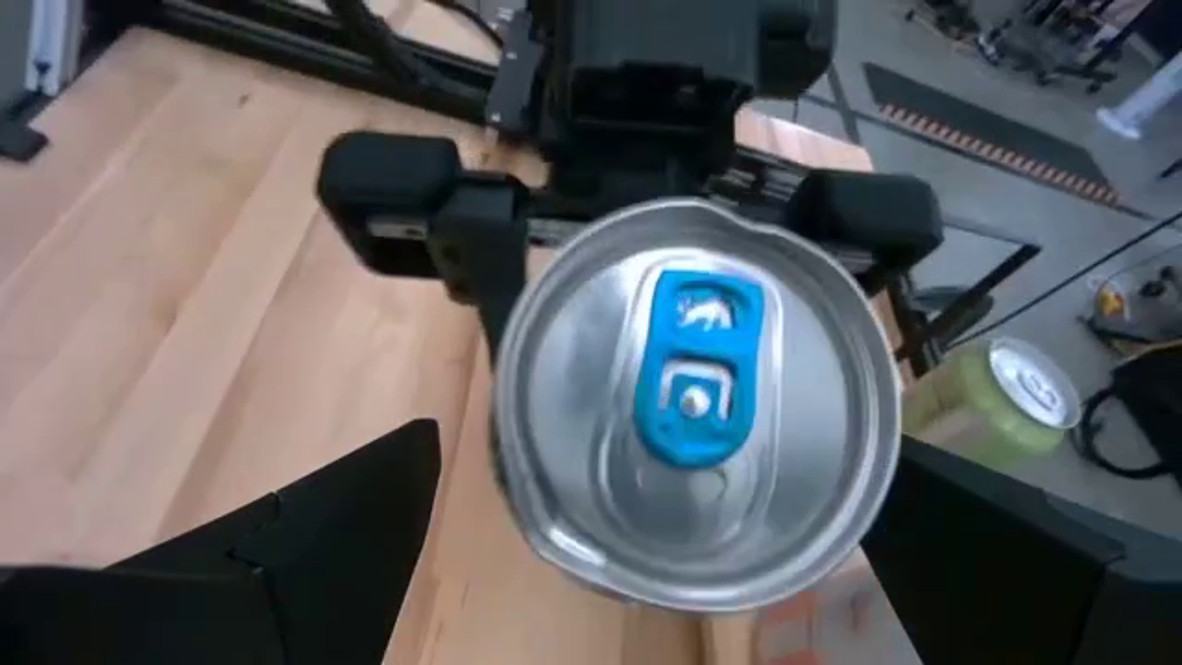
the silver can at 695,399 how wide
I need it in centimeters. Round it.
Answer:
5
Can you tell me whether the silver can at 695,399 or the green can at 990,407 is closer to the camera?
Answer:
silver can
